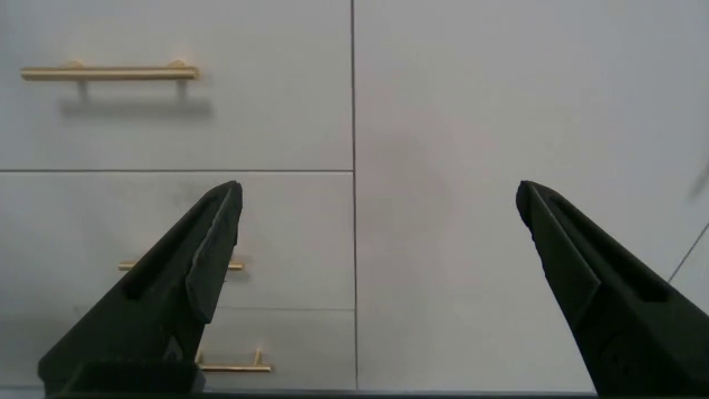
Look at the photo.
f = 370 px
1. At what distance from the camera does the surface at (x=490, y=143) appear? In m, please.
Estimated at 0.392 m.
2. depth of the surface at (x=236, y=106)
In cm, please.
37.0 cm.
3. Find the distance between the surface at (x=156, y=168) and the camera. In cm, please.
Estimated at 40.9 cm.
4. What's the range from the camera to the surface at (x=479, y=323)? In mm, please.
Somewhere near 553 mm.
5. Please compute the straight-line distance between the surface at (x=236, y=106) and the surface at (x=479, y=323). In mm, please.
Around 455 mm, point to point.
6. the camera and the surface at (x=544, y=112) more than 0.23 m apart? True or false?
true
